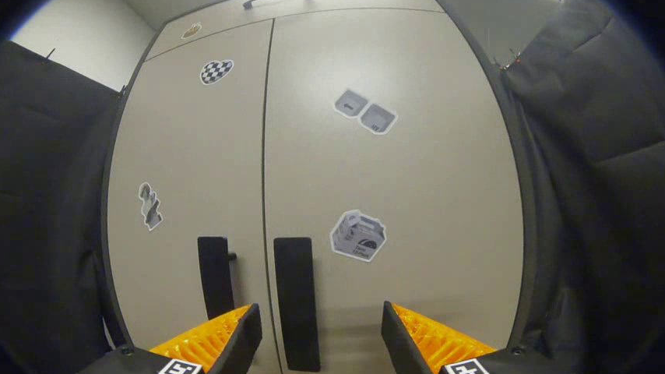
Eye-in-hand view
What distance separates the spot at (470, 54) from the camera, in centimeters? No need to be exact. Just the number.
23
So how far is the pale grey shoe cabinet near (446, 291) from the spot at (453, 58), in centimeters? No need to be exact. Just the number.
28
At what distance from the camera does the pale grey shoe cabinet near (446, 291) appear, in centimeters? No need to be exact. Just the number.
19
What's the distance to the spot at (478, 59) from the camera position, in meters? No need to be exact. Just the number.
0.23
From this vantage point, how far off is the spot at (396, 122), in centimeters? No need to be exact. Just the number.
22
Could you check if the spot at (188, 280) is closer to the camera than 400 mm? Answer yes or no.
yes
